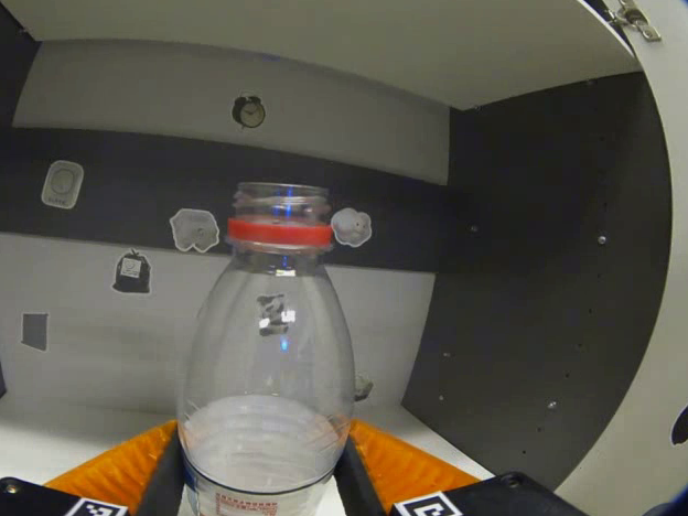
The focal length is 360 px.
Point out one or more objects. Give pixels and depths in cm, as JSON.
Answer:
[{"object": "bottle", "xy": [269, 380], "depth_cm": 9.2}]

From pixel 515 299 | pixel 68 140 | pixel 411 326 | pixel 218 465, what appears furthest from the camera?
pixel 411 326

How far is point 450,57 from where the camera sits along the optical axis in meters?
0.28

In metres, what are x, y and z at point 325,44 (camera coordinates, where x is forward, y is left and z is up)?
(0.280, 0.004, 0.230)

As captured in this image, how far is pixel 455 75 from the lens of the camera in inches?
12.29

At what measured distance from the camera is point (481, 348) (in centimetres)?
35.1

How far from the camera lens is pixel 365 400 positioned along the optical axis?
0.43 m

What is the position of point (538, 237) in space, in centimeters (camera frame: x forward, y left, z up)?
(30.2, -18.9, 2.0)

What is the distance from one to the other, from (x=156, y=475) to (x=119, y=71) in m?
0.36

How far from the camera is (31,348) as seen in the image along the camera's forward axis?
244 millimetres

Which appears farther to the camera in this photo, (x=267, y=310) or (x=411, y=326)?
(x=411, y=326)

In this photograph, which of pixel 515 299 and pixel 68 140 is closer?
pixel 68 140

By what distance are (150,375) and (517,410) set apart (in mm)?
378

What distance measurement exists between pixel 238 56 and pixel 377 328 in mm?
374

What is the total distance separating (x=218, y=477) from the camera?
0.09 metres

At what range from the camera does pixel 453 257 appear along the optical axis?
41.0 cm

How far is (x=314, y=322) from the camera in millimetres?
99

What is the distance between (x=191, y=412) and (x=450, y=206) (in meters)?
0.39
